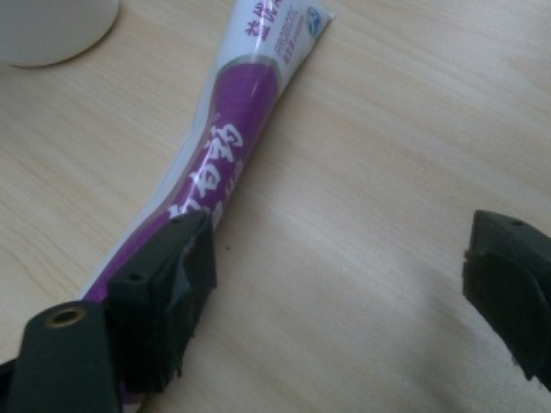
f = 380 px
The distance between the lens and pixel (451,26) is 6.6 inches.
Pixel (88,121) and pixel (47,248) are 2.3 inches apart.
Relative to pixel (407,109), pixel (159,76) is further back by 1.1 inches.
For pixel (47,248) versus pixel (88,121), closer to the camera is pixel (47,248).
